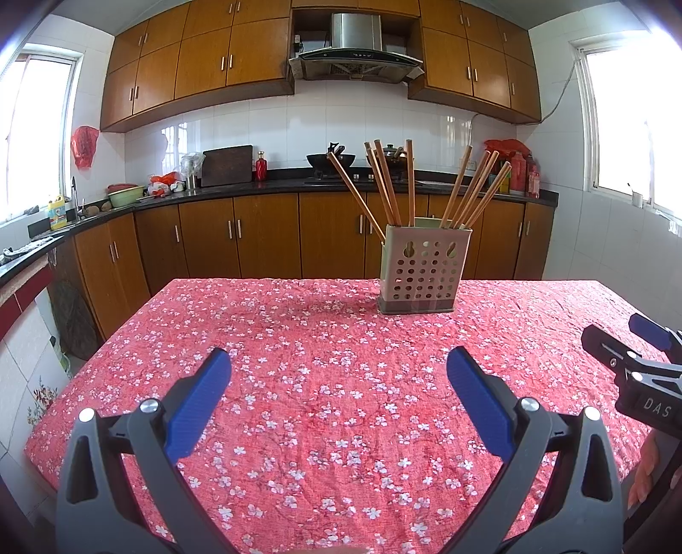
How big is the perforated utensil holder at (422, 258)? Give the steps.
Actual span: about 15.2 cm
Edges: (420, 312), (428, 218)
Apparent span = sqrt((428 - 420)^2 + (312 - 218)^2) = 94 px
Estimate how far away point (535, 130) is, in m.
1.50
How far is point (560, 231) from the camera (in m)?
1.45
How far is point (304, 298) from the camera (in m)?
0.45
